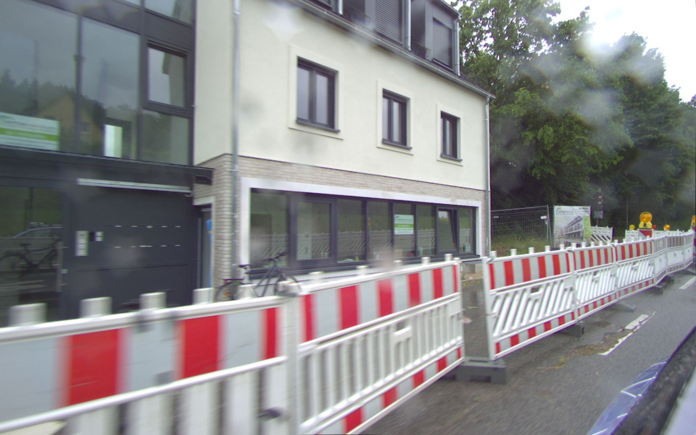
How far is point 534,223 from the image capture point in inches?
803

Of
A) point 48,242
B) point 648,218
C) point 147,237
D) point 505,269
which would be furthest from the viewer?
point 648,218

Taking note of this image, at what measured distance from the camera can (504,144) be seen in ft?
67.9

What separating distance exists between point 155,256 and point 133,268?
43 centimetres

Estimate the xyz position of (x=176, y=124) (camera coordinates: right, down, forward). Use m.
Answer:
(-4.11, -2.11, 8.89)

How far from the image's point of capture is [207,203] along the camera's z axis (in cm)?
716

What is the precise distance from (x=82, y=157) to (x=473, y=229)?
35.1 feet

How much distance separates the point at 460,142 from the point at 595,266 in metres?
6.58

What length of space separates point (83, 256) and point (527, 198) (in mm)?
20530

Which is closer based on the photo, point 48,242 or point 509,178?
point 48,242

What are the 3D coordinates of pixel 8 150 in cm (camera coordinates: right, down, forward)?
(-452, -82, 485)

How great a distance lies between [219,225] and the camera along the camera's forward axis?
6456 millimetres

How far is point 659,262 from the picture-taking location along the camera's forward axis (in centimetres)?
760

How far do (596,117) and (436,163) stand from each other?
11262 millimetres

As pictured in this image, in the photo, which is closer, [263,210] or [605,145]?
[263,210]

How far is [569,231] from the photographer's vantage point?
15155 mm

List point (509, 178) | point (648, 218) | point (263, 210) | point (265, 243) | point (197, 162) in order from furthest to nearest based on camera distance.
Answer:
point (648, 218), point (509, 178), point (265, 243), point (263, 210), point (197, 162)

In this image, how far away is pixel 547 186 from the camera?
1920cm

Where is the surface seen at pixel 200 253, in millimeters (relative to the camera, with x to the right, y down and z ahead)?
(-3000, 809, 7565)

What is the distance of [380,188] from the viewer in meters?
8.77

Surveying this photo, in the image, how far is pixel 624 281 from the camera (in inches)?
250

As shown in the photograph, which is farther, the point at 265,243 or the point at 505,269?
the point at 505,269

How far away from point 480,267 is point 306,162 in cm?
649
